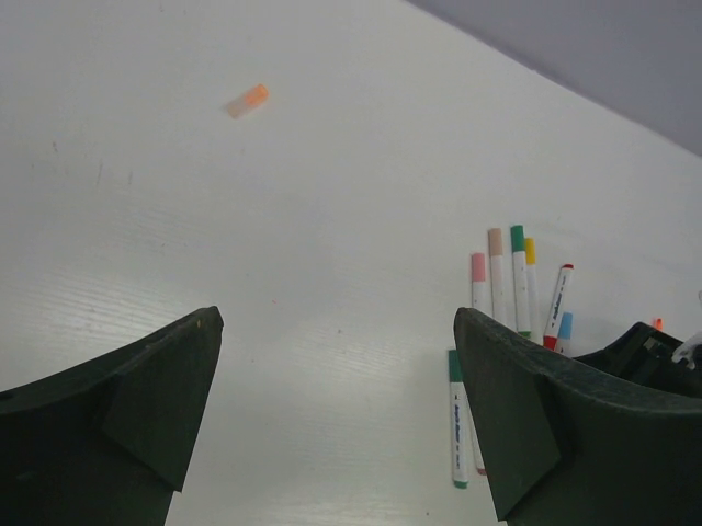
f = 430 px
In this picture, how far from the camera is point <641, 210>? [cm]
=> I'd estimate 56.3cm.
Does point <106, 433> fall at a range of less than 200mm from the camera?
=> yes
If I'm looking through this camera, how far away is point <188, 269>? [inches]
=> 13.1in, roughly.
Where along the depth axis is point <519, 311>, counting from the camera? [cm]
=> 44.3cm, roughly.
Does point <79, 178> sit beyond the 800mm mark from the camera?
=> no
